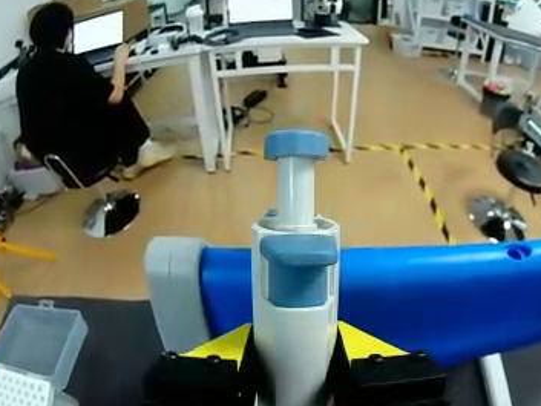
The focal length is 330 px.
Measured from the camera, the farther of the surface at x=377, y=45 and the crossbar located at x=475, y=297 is the surface at x=377, y=45.
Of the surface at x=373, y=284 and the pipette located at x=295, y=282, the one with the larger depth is the surface at x=373, y=284.
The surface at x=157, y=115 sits 256 centimeters from the camera.
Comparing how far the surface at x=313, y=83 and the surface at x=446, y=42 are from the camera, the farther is the surface at x=446, y=42.
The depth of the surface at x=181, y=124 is 210 centimeters.
